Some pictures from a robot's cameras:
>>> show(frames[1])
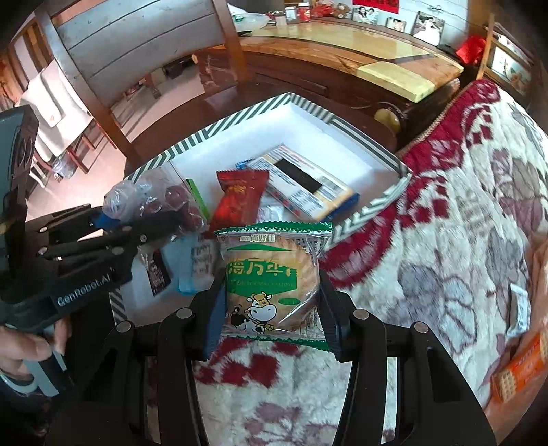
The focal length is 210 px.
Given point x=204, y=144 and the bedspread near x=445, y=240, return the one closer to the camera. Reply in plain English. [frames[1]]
Should be the bedspread near x=445, y=240.
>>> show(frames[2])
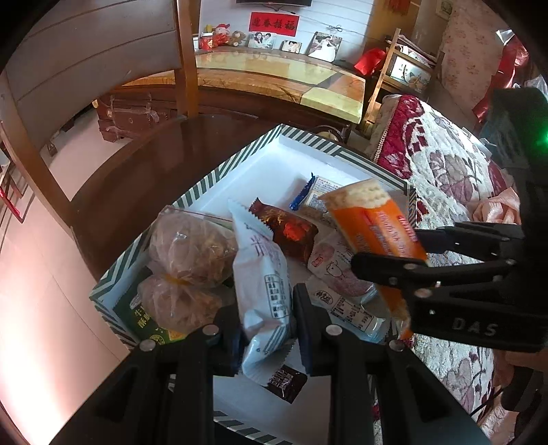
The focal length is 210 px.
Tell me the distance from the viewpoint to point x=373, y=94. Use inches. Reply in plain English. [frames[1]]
About 16.5 inches.
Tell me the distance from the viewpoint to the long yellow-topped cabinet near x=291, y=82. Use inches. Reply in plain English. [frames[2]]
Looks like 20.5 inches.
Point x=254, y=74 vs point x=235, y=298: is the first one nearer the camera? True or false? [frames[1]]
false
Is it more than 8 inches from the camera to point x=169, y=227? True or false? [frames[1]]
false
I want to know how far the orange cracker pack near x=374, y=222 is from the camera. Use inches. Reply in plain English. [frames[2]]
It's about 5.1 inches away.
